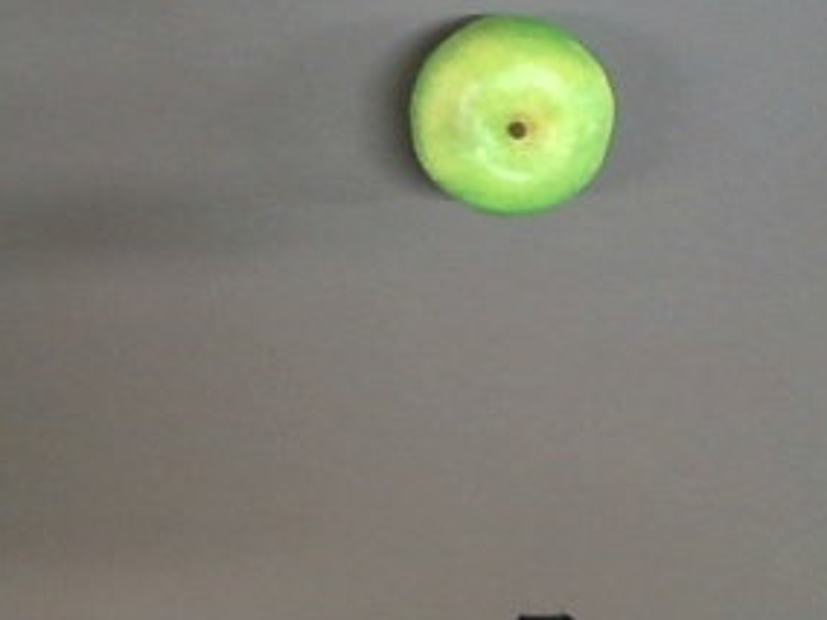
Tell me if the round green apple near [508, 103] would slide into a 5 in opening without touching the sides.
Yes
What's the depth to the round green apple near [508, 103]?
44.7 cm
